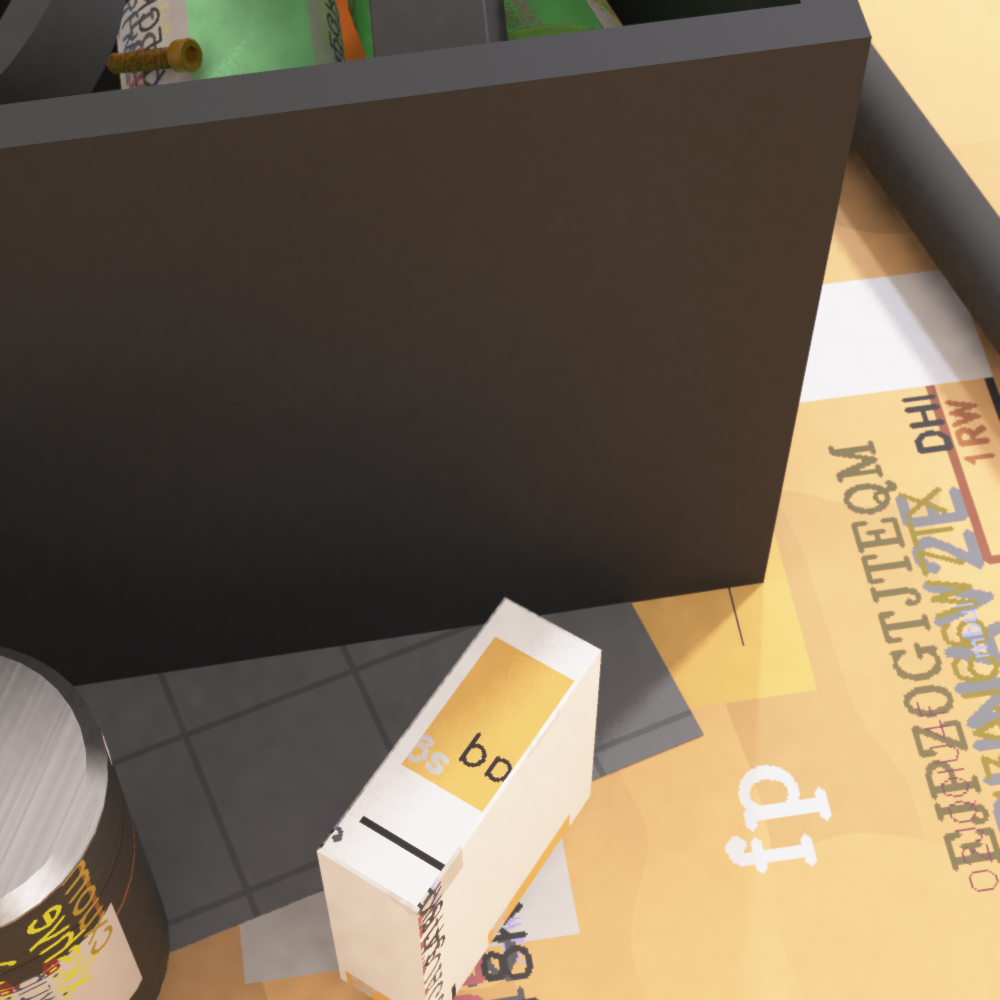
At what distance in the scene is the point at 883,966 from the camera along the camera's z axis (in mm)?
553

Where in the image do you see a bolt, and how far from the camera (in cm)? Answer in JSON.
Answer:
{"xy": [159, 58], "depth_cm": 58.1}

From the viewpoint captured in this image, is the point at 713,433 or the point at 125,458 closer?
the point at 125,458

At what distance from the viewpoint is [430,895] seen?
0.476 meters

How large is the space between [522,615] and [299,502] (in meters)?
0.069

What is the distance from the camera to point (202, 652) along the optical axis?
596mm

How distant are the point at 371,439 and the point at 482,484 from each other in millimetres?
39

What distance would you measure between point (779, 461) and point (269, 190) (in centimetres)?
18.3

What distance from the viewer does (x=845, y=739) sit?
590 mm

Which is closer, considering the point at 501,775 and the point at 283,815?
the point at 501,775

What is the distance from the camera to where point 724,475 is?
0.565 metres

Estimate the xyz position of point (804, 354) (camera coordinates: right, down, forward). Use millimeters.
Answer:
(76, -36, 524)

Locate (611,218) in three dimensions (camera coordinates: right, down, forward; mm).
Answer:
(25, -63, 468)

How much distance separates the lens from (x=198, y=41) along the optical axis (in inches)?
23.04

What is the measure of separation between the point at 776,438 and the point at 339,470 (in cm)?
11.7

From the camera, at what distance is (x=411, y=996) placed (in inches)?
20.68

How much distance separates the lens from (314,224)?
1.484 feet
